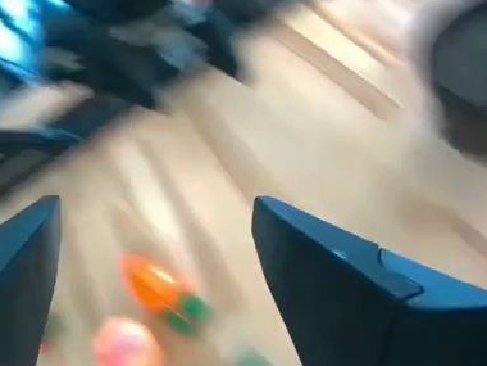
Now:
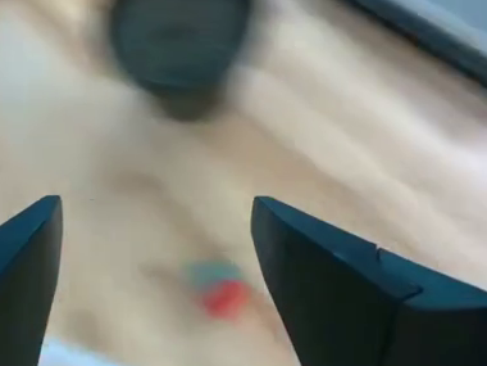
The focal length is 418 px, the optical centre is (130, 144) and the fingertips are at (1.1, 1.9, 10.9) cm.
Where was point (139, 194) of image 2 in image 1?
[430, 224]
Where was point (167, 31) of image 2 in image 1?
out of view
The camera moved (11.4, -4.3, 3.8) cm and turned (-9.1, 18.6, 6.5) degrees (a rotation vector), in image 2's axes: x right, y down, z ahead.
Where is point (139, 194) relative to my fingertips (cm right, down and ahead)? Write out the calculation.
In image 1: (430, 224)
Lens distortion: small
With the camera's turn undone = (430, 224) rotated by (9.1, -18.6, -6.5) degrees = (259, 128)
Shift in x = 259 - 139 = 120 px
Pixels from centre = 259 - 130 = 129 px
Depth = (focal length × move right - pixels from centre × move ahead) / shift = (418 × 11.4 - 129 × 3.8) / 120 = (4765.2 - 490.2) / 120 = 4275 / 120 = 35.6 cm
Right of the camera = (x - centre x) × depth / focal length = (139 - 130) × 35.6 / 418 = 0.8 cm
Down from the camera = (y - centre y) × depth / focal length = (194 - 144) × 35.6 / 418 = 4.3 cm
Offset = (right, down, depth) - fingertips = (0.8, 4.3, 35.6) - (1.1, 1.9, 10.9) = (-0.3, 2.4, 24.7) cm
Between the fingers? no
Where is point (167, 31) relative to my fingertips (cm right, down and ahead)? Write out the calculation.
In image 1: out of view, so can't triangulate
Depth by eye ≈ 32.4 cm
Right of the camera = (x - centre x) × depth / focal length = (167 - 130) × 32.4 / 418 = 2.9 cm
Down from the camera = (y - centre y) × depth / focal length = (31 - 144) × 32.4 / 418 = -8.8 cm
Offset = (right, down, depth) - fingertips = (2.9, -8.8, 32.4) - (1.1, 1.9, 10.9) = (1.8, -10.7, 21.5) cm
Between the fingers? no
